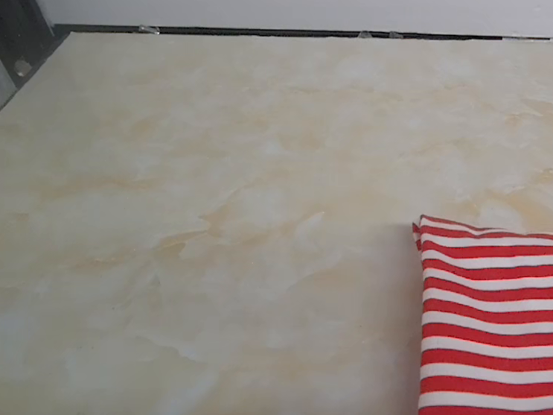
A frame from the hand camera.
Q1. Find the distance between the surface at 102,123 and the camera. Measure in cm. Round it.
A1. 36 centimeters

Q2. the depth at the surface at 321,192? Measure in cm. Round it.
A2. 28 centimeters

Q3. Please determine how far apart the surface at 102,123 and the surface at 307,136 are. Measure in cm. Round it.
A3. 12 centimeters

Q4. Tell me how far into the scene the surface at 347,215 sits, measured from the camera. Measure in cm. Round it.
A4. 26 centimeters

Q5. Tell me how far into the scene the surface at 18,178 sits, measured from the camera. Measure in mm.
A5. 324 millimeters

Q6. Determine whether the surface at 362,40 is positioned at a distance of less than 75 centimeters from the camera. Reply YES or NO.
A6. YES

